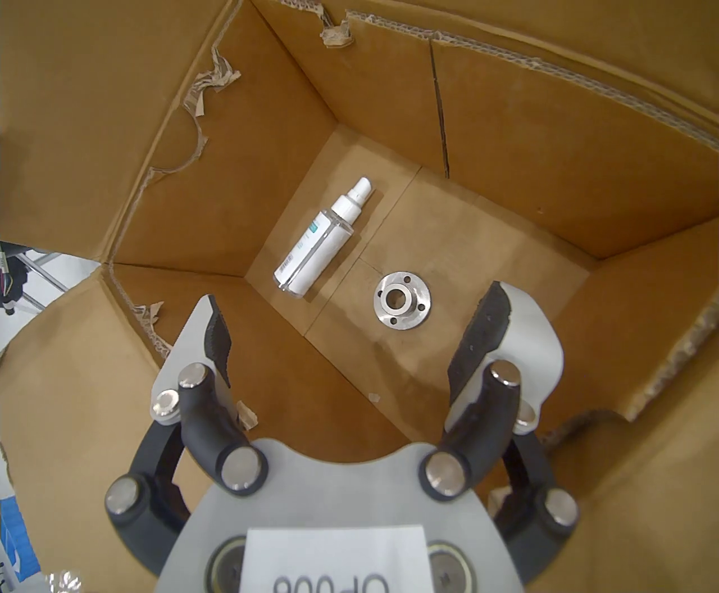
Give me the depth of the surface at (78, 123). Report lengths in centimeters. Roughly is fine. Number only.
16

Estimate depth: the white spray bottle seen at (325, 245). Report lengths in centimeters. Roughly is fine. Number only.
26

Please estimate how far the surface at (78, 123) lies from the white spray bottle seen at (325, 245). Report lengths in centimeters. Roughly is fine. Number only.
19

Using depth, how far is the surface at (132, 69) from the surface at (319, 125)? Report lengths in centimeters. Roughly is fine. Number only.
17

From this vantage point, how far off is the surface at (506, 274)? Report lengths in centimeters. Roughly is fine. Number only.
23

i need the depth for the surface at (524, 29)
Report lengths in centimeters. Roughly is fine. Number only.
9

